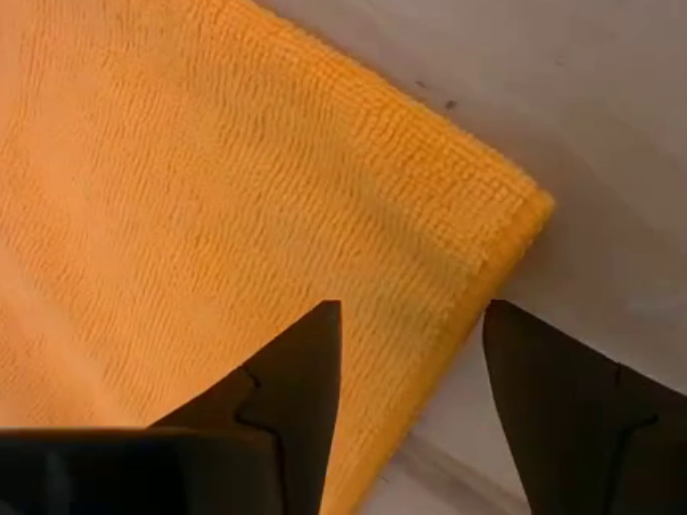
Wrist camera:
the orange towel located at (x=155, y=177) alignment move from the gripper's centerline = 2.9 inches left / 0.7 inches up
